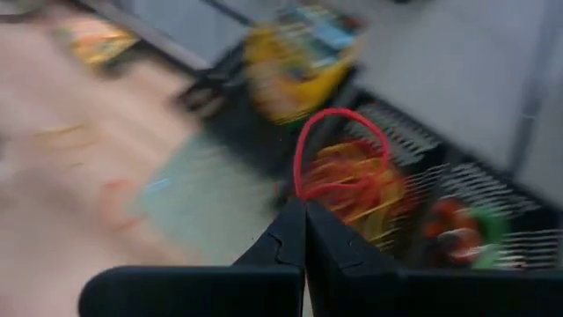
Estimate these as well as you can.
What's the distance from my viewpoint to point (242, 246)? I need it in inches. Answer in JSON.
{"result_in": 9.6}
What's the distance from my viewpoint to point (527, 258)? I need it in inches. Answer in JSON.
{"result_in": 9.9}
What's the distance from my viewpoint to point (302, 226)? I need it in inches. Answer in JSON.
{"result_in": 3.1}
